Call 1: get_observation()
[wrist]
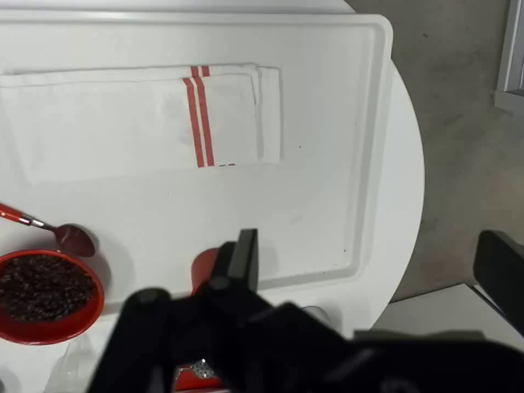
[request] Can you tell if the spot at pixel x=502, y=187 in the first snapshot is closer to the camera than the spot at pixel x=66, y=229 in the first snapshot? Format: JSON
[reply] {"answer": false}
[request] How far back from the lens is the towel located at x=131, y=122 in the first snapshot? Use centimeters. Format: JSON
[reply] {"answer_cm": 54.5}
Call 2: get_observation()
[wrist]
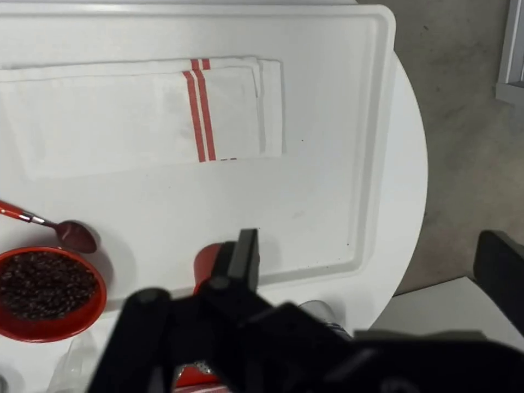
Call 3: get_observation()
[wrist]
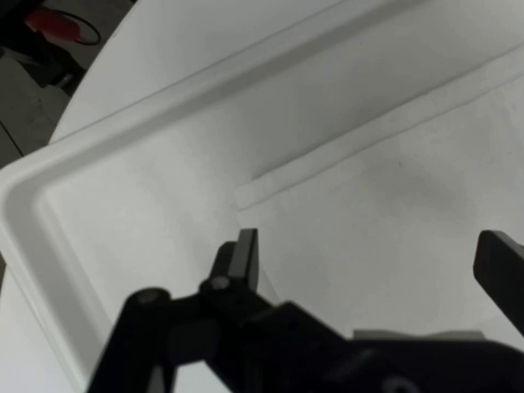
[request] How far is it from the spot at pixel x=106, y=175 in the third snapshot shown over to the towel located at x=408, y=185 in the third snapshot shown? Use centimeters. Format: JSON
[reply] {"answer_cm": 19.3}
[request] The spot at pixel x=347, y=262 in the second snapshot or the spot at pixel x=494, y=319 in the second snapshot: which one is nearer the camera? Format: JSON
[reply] {"answer": "spot at pixel x=347, y=262 in the second snapshot"}
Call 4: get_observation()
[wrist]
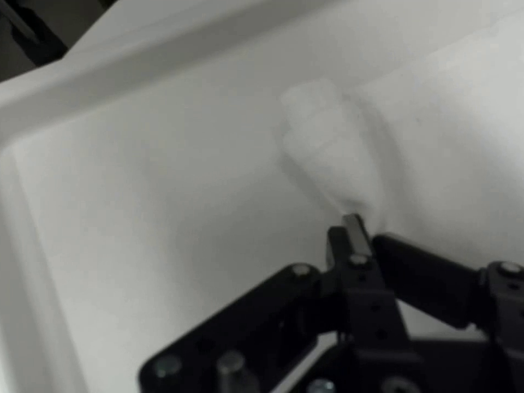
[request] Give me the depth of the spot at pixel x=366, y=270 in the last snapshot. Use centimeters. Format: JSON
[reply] {"answer_cm": 12.0}
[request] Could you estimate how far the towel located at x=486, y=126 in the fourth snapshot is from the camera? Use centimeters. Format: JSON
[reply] {"answer_cm": 19.9}
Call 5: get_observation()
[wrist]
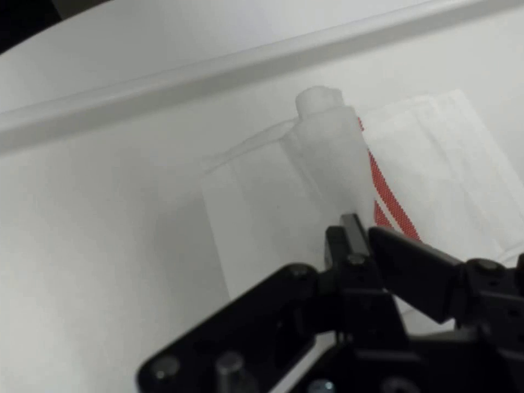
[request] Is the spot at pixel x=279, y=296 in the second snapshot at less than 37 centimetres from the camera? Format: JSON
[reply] {"answer": false}
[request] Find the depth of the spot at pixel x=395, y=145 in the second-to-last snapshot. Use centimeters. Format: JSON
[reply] {"answer_cm": 20.2}
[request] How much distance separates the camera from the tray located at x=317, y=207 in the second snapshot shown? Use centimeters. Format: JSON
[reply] {"answer_cm": 65.8}
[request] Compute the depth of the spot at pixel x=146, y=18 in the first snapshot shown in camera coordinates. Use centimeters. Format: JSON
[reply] {"answer_cm": 48.3}
